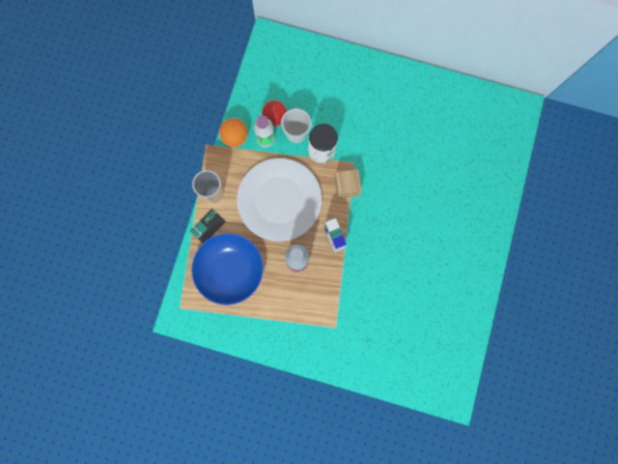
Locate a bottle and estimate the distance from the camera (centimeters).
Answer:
[296,258], 115.4 centimeters

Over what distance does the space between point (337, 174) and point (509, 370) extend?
1.257m

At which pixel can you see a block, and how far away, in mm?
[348,184], 1300 mm

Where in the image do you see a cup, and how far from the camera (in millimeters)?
(208, 186), 1335 millimeters

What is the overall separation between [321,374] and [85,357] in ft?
3.913

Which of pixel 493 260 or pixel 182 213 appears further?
pixel 182 213

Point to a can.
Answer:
(323, 143)

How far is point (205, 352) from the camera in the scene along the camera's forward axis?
2.027 m

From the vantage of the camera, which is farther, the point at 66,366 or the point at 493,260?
the point at 66,366

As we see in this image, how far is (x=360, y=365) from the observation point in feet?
4.229

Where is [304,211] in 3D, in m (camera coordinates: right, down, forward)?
(-0.012, -0.055, 1.340)

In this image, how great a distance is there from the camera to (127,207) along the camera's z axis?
2.112 meters

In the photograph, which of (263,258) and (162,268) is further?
(162,268)

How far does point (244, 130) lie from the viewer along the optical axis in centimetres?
132.3

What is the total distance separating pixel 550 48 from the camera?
1.213 metres

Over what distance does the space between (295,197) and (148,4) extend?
1.467m

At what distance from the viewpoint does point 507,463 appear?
6.489ft

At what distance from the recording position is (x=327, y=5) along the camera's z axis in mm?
1300

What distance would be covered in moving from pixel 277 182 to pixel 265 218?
0.106 m

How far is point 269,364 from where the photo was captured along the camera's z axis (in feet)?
4.221

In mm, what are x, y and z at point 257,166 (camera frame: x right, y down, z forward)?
(-139, -175, 1348)
